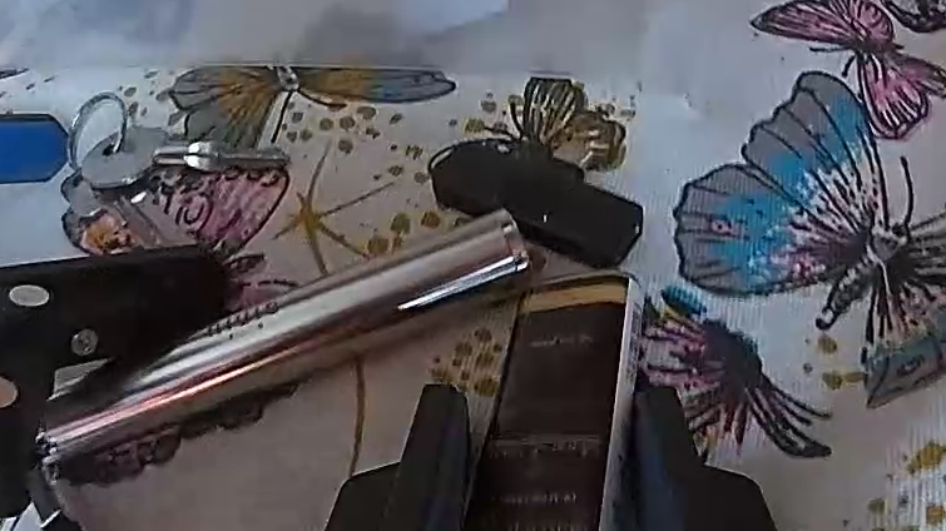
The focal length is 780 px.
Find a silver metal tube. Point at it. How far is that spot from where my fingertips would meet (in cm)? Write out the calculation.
Where the fingertips would meet: pixel (552, 439), depth ≈ 12.9 cm
Silver metal tube: pixel (301, 336), depth ≈ 13.0 cm
Ahead = object depth - fingertip depth = 13.0 - 12.9 = 0.1 cm
Right of the fingertips ≈ -4.4 cm
Down from the fingertips ≈ -1.7 cm
Distance = √(ahead² + right² + down²) = √(0.1² + (-4.4)² + (-1.7)²) = 4.7 cm
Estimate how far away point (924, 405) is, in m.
0.105
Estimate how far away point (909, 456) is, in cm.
9.8
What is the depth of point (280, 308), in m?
0.131
